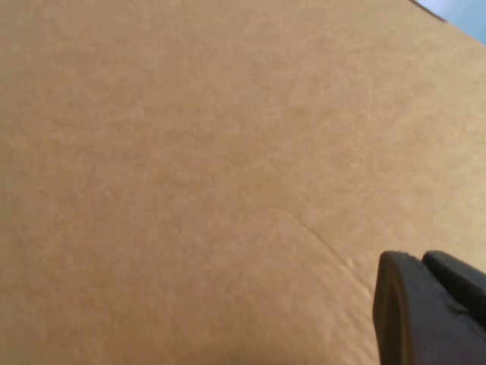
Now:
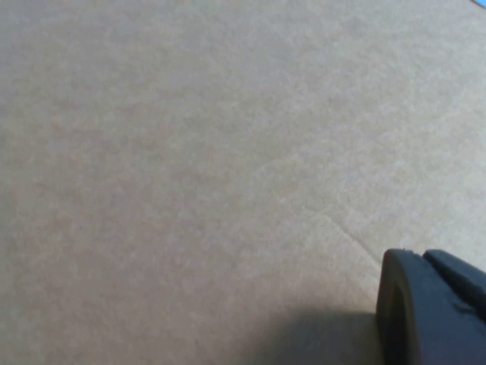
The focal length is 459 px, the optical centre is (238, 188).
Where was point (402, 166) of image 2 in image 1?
[357, 168]
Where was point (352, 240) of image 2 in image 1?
[309, 233]
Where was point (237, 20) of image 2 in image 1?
[214, 41]
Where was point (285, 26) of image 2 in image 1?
[258, 45]
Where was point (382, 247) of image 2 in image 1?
[335, 239]
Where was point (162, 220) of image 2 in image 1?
[145, 220]
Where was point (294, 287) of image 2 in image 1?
[256, 273]
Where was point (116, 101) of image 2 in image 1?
[106, 118]
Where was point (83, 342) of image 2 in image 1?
[79, 321]
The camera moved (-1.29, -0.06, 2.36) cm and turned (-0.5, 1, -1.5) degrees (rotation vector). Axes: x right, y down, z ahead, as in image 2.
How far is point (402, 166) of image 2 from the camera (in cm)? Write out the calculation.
Same point in image 1: (357, 168)
Lens distortion: small
Without the rotation = (357, 168) rotated by (0.5, -1, 1.5) degrees = (349, 167)
Shift in x = 349 - 402 = -53 px
Pixels from centre = 349 - 238 = 111 px
Depth = (focal length * move right - pixels from centre * move ahead) / shift = (459 * (-1.29) - 111 * 2.36) / (-53) = (-592.11 - 261.96) / (-53) = -854.07 / (-53) = 16.1 cm
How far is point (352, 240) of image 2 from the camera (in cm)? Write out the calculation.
Same point in image 1: (309, 233)
Lens distortion: small
Without the rotation = (309, 233) rotated by (0.5, -1, 1.5) degrees = (300, 231)
Shift in x = 300 - 352 = -52 px
Pixels from centre = 300 - 238 = 62 px
Depth = (focal length * move right - pixels from centre * move ahead) / shift = (459 * (-1.29) - 62 * 2.36) / (-52) = (-592.11 - 146.32) / (-52) = -738.43 / (-52) = 14.2 cm
